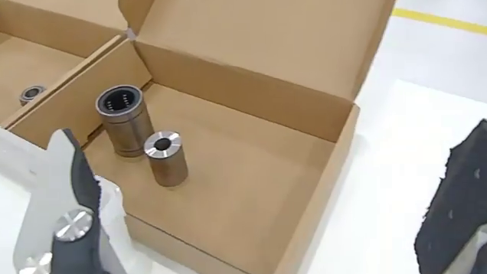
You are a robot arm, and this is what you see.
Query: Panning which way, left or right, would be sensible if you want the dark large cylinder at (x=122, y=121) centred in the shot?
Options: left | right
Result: left
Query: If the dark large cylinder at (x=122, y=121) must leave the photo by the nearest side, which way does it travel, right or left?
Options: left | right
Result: left
